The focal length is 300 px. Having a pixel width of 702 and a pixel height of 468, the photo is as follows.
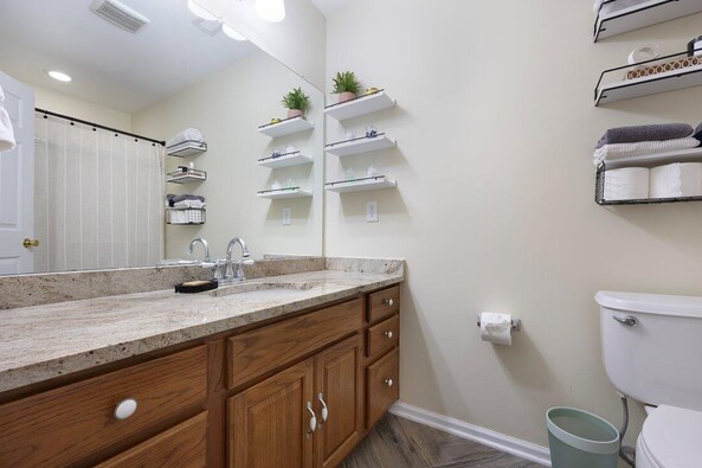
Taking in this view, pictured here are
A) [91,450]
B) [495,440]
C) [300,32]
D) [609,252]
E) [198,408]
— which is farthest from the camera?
[300,32]

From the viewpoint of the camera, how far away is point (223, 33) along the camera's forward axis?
4.96 feet

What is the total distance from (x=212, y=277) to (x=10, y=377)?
92cm

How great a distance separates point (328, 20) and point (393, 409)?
2546 millimetres

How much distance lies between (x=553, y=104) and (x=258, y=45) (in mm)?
1527

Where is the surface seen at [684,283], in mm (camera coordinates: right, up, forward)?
(1266, -189, 1084)

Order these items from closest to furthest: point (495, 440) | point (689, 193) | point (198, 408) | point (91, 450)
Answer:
point (91, 450)
point (198, 408)
point (689, 193)
point (495, 440)

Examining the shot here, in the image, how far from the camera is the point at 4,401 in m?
0.48

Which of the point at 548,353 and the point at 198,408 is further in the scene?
the point at 548,353

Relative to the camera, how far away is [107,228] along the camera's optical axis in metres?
1.10

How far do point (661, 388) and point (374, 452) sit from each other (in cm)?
117

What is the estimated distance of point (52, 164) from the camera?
97 centimetres

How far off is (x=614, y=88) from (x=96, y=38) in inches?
74.7

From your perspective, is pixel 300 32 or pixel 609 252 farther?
pixel 300 32

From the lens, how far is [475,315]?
1496 millimetres

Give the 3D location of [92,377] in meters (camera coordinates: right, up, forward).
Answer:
(-0.47, -0.26, 0.56)

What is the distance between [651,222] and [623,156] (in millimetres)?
315

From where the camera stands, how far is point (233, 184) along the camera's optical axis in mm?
1576

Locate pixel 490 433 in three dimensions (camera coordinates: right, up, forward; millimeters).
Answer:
(700, -995, 1449)

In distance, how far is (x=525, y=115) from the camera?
4.58 ft

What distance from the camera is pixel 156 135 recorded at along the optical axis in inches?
47.9

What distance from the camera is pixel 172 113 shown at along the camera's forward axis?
4.18 feet
